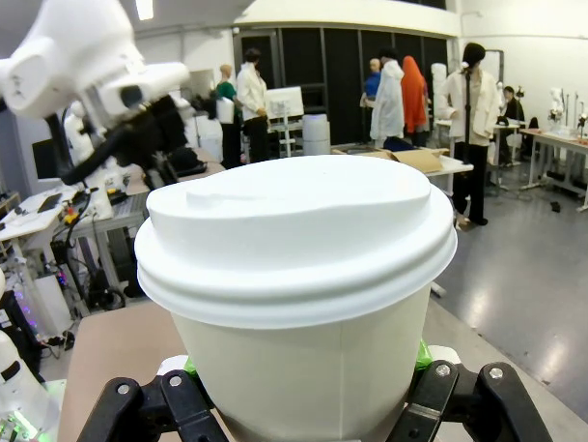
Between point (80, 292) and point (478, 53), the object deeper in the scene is point (478, 53).
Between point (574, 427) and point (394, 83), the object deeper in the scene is point (394, 83).
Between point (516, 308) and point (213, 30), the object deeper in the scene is point (213, 30).
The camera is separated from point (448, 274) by 2.42 m.
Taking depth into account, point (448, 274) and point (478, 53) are 1.88 m apart.
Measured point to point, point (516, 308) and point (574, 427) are 1.00 m apart.
